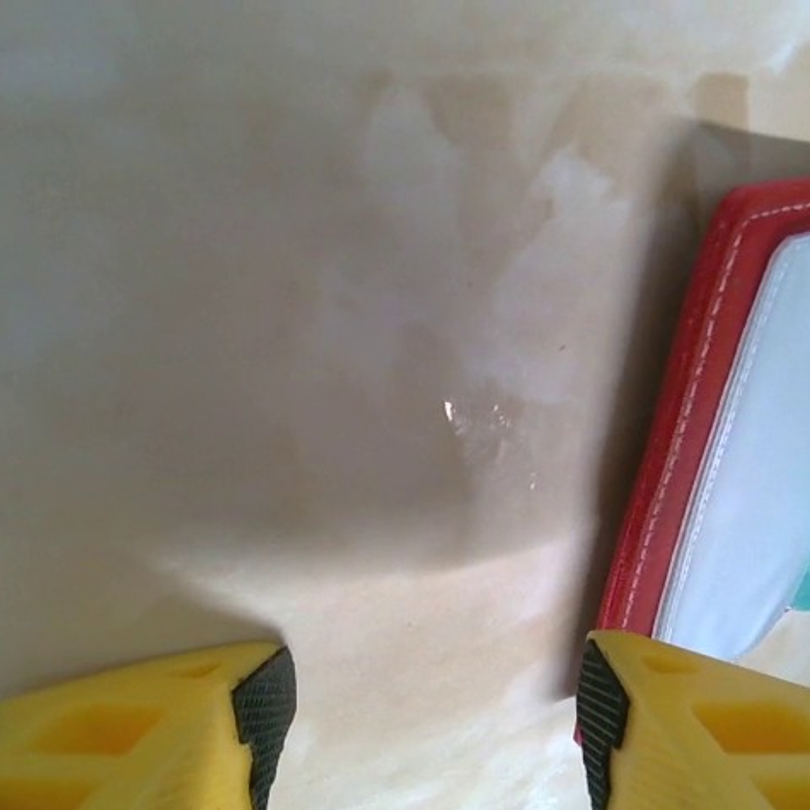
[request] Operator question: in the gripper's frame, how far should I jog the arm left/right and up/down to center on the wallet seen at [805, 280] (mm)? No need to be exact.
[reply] right 54 millimetres, then up 48 millimetres
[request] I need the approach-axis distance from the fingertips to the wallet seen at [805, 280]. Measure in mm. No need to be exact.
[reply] 25 millimetres
